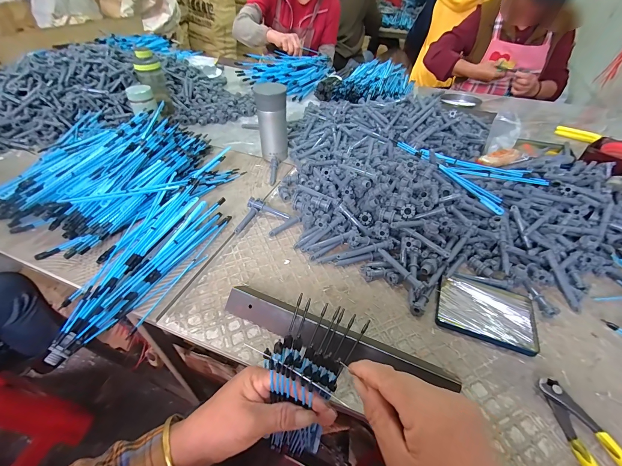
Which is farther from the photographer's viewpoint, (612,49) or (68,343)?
(612,49)

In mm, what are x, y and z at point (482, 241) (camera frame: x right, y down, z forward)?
(298, 14, 502)

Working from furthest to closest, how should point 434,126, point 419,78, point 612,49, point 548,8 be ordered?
point 419,78, point 612,49, point 548,8, point 434,126

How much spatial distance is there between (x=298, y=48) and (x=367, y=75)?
354mm

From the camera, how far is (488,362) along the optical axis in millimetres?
373

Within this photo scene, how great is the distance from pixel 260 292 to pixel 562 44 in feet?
5.00

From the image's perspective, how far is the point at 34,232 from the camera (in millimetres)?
527

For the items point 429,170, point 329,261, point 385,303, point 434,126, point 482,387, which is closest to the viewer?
point 482,387

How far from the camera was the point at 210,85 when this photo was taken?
100.0 centimetres

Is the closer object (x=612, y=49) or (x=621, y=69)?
(x=621, y=69)

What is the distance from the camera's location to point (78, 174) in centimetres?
54.2

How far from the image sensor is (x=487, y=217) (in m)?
0.53

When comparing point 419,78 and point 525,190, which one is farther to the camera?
point 419,78

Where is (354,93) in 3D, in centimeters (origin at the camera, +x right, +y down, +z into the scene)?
(14.8, -47.4, 98.2)

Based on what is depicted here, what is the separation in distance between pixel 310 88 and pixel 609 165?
85.2cm

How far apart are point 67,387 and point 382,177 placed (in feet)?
4.44

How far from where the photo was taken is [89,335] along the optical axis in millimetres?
370

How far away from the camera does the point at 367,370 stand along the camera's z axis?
0.23 metres

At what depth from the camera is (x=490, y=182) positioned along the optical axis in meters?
0.57

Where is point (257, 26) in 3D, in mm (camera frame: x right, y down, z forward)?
(-233, -897, 1254)

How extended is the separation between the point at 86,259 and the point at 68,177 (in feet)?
0.56

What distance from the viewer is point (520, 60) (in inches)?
45.15

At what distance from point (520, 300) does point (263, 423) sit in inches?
16.09
